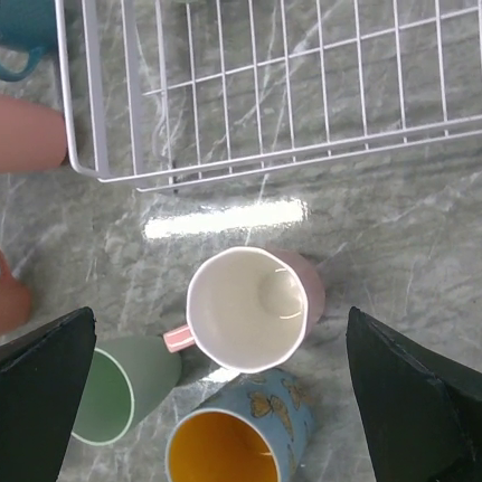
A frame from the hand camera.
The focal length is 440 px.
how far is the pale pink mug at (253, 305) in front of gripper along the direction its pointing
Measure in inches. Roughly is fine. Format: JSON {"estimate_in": 6}
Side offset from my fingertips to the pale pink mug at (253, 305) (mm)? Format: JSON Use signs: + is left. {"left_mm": -22}
